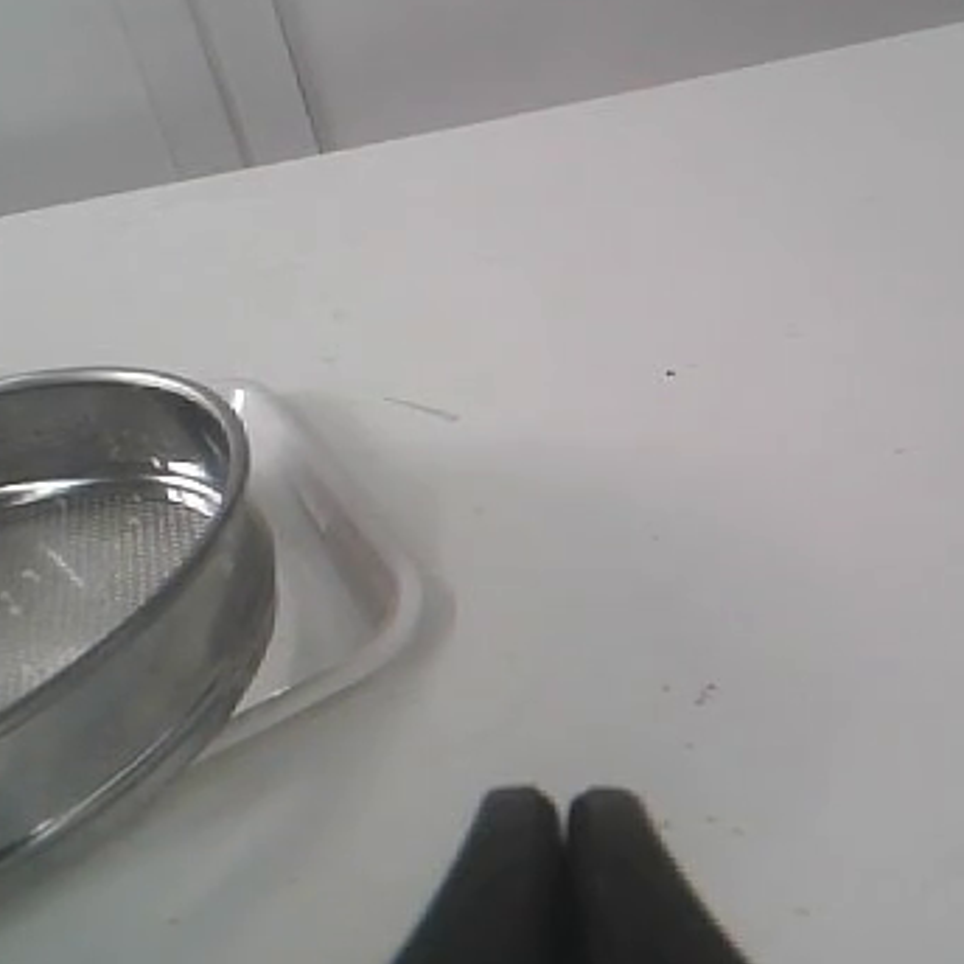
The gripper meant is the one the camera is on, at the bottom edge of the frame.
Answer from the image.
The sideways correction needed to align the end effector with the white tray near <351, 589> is 5.3 cm to the left.
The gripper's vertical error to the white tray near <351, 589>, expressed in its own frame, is 8.6 cm down.
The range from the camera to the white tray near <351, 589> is 40.9 cm.
